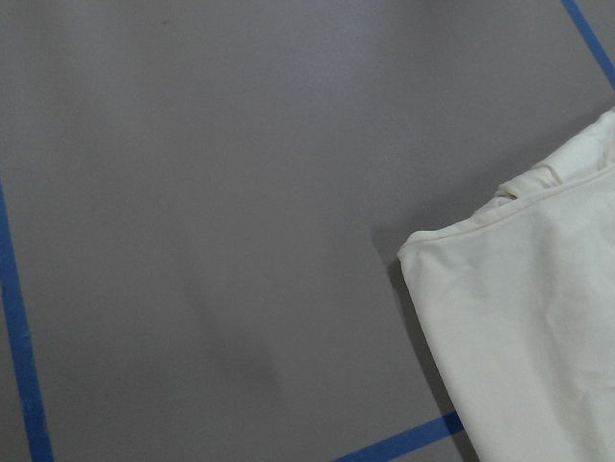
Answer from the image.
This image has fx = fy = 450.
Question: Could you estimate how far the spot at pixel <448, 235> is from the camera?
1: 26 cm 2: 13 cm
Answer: 1: 26 cm

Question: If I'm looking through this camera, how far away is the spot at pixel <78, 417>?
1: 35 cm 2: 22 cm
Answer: 2: 22 cm

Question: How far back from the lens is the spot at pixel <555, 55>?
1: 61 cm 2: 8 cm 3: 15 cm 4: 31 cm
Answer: 4: 31 cm

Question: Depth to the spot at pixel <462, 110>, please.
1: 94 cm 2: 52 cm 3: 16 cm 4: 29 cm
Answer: 4: 29 cm

